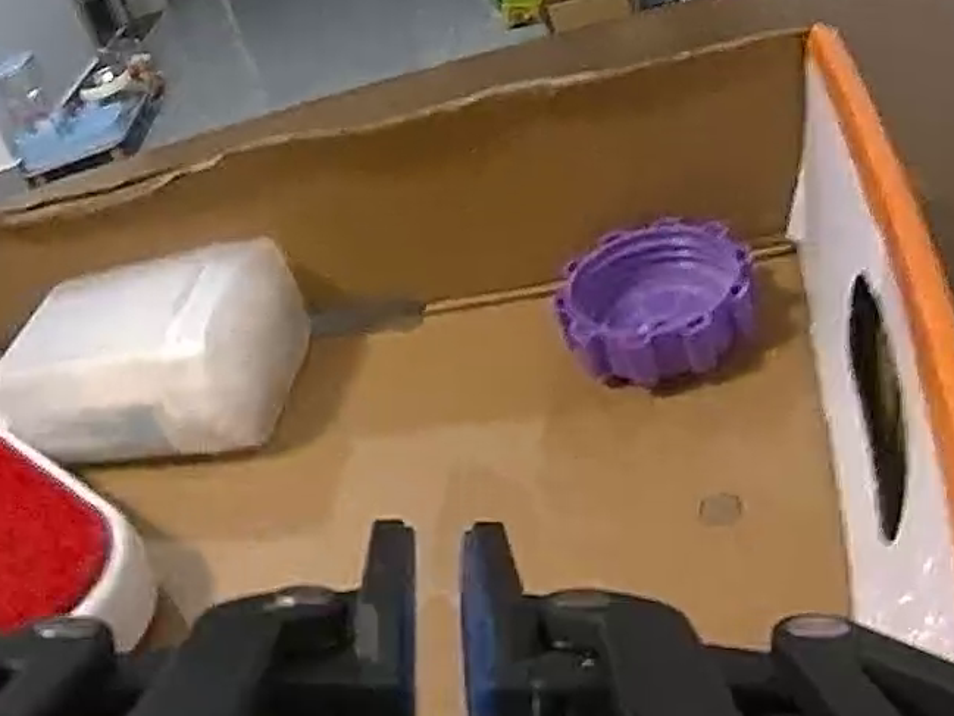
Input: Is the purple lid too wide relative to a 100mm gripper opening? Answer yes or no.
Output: No
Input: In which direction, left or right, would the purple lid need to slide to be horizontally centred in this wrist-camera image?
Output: left
